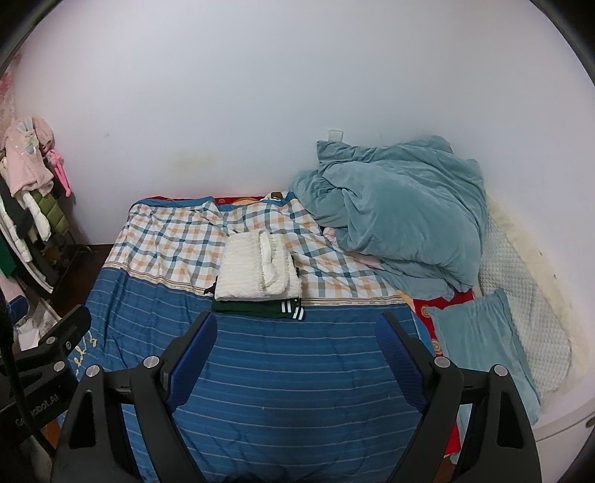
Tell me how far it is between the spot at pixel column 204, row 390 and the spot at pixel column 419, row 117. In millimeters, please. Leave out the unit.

1583

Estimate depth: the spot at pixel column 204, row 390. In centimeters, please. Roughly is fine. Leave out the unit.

62

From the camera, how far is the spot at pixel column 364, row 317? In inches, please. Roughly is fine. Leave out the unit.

32

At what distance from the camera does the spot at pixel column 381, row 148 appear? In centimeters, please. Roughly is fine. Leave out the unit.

103

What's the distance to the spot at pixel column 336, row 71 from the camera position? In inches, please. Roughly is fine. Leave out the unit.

33

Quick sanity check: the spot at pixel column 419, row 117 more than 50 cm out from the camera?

Yes

